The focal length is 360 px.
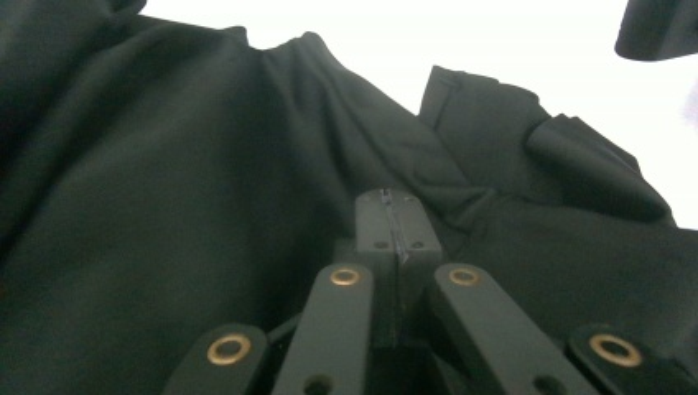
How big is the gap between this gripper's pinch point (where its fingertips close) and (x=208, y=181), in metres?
0.057

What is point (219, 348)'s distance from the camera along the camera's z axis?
0.058 meters

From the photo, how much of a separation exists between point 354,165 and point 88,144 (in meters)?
0.092

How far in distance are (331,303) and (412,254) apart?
0.87 inches

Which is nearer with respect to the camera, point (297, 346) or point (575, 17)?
point (297, 346)

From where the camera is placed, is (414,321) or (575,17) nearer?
(414,321)

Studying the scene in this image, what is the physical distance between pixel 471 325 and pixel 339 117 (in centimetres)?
10.9

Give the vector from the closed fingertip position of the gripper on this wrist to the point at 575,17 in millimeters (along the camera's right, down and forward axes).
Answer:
(123, -113, 94)

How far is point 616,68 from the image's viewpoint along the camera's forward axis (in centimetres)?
19.9

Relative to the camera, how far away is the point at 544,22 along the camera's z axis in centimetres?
19.9

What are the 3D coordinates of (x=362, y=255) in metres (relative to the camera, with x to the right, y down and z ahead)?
(0.003, 0.013, 0.079)

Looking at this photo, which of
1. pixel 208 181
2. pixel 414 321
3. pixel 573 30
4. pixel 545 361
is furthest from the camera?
pixel 573 30

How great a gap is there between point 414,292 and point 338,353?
0.094 feet

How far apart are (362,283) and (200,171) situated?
2.84 inches

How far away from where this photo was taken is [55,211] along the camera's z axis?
95mm

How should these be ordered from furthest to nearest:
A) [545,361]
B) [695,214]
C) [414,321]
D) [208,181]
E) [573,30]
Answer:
[573,30] > [695,214] > [208,181] > [414,321] > [545,361]

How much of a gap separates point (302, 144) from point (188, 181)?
5.2cm

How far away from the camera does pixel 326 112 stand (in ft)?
0.501

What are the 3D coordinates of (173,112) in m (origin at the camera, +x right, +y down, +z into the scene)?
(-0.058, -0.028, 0.118)

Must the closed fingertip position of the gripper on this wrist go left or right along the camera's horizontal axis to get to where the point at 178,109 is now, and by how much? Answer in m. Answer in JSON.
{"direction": "left", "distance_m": 0.066}

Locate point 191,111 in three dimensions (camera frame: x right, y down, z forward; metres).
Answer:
(-0.052, -0.029, 0.118)

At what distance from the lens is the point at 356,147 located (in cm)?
15.2

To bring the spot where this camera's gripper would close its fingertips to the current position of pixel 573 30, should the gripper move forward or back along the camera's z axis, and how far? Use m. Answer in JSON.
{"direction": "forward", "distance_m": 0.089}

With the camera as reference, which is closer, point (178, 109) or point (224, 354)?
point (224, 354)

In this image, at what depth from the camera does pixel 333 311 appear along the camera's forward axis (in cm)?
6.3

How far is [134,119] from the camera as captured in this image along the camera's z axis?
0.114 meters

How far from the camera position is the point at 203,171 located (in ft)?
0.378
